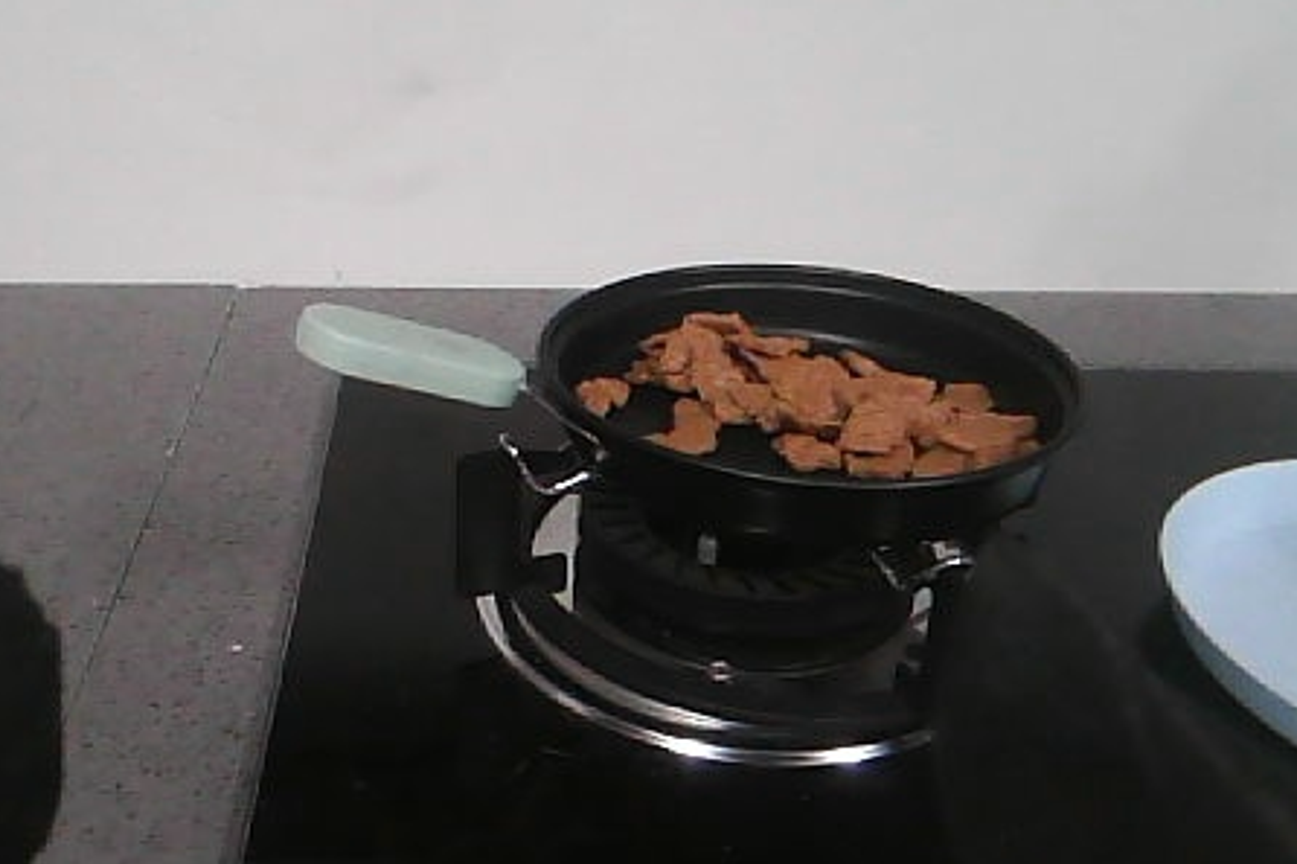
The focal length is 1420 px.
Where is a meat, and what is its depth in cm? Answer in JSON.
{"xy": [856, 414], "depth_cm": 42.7}
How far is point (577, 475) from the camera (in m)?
0.43
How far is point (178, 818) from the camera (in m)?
0.38
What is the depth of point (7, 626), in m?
0.09
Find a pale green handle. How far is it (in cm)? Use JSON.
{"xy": [356, 341], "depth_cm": 37.1}
